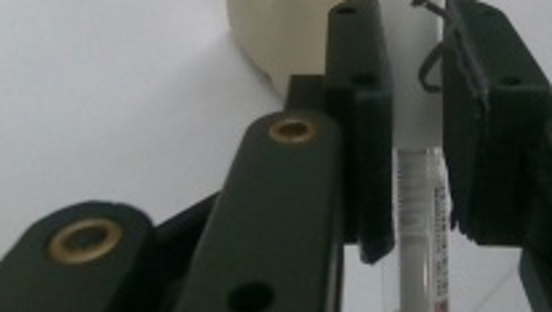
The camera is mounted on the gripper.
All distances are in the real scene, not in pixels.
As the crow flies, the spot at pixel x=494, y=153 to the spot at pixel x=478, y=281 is 157mm.
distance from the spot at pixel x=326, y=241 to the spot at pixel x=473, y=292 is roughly 178mm
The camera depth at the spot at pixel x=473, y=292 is 220mm.
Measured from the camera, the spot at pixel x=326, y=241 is 62mm away.
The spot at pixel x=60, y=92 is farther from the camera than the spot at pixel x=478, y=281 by 51mm.
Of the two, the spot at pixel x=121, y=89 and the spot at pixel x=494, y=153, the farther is the spot at pixel x=121, y=89.
